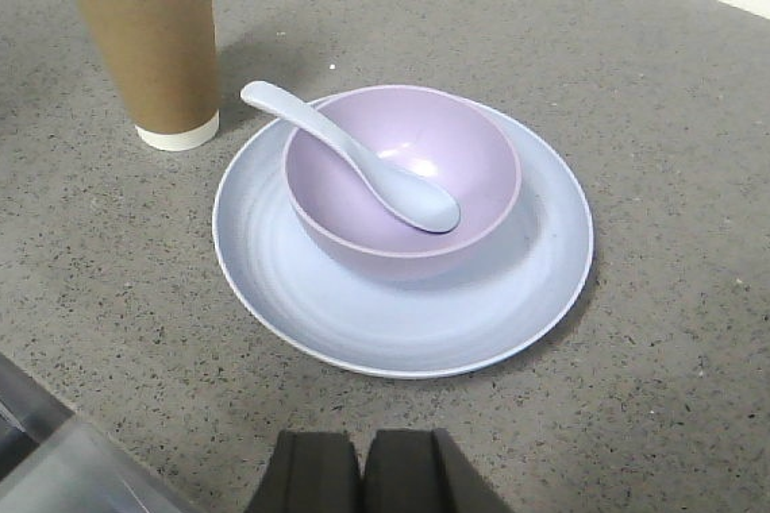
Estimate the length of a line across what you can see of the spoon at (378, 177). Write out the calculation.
Physical size ~ 14.8 cm
Opposite edges: (242, 91), (456, 226)
Size in the image = sqrt((456 - 242)**2 + (226 - 91)**2) = 253 px
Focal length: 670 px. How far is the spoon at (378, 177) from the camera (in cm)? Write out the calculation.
Distance from the camera = focal length * physical size / size in the image = 670 * 14.8 / 253 = 39.2 cm
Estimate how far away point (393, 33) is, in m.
0.559
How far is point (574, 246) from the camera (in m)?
0.400
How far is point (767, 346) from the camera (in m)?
0.385
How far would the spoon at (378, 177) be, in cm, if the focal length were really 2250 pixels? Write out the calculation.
Distance from the camera = focal length * physical size / size in the image = 2250 * 14.8 / 253 = 131.6 cm
